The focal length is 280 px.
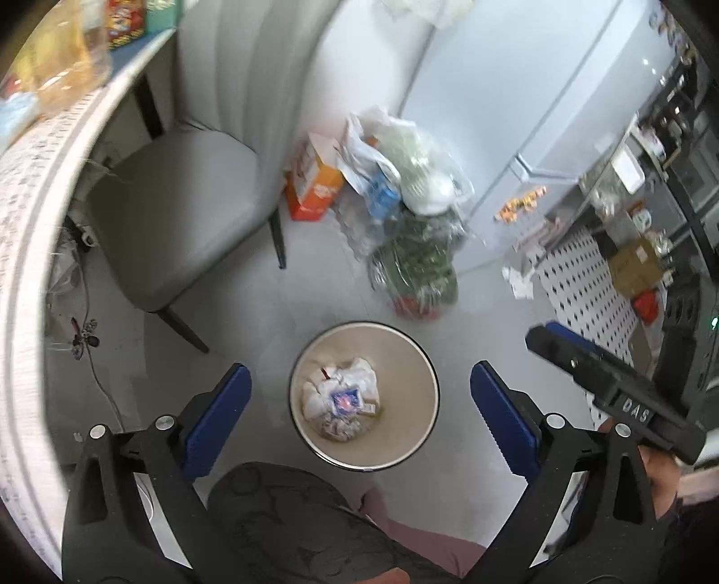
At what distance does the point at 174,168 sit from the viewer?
0.466m

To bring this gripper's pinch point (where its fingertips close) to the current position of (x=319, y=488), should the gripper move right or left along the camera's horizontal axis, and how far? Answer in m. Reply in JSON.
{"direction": "left", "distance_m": 0.049}

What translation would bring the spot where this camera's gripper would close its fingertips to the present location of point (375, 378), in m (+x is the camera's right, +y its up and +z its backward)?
(0.037, -0.172, -0.473)

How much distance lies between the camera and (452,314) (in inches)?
39.43

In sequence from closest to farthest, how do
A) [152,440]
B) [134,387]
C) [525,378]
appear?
[152,440]
[134,387]
[525,378]

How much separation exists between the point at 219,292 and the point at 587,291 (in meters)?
1.989

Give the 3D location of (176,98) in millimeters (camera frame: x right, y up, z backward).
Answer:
(-459, 476, -455)

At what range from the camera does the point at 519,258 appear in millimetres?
1212

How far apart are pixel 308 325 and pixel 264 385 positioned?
0.238 meters

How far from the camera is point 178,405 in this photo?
2.119ft

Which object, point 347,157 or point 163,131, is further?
point 347,157

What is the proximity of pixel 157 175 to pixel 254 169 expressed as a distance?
230 mm

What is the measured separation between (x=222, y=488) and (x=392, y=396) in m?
0.423

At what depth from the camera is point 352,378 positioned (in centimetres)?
60.6

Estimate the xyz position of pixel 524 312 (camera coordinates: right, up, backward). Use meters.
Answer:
(0.759, -0.112, -1.105)

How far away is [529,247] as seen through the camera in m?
1.189

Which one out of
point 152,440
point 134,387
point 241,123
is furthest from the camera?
point 134,387

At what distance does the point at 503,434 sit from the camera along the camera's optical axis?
0.257 ft

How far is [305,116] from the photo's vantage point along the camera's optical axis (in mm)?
788

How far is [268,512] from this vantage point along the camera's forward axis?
201 millimetres

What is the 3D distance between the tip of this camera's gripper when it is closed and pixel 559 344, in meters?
0.126

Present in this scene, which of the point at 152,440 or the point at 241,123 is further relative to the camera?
the point at 241,123

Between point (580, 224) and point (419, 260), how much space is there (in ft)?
3.490

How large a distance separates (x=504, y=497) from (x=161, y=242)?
4.392 feet

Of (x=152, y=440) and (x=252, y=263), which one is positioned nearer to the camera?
(x=152, y=440)

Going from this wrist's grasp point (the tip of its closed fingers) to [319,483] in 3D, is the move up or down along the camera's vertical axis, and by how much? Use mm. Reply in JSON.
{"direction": "down", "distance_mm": 221}

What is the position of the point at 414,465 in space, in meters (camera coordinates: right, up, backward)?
(0.177, -0.569, -0.742)
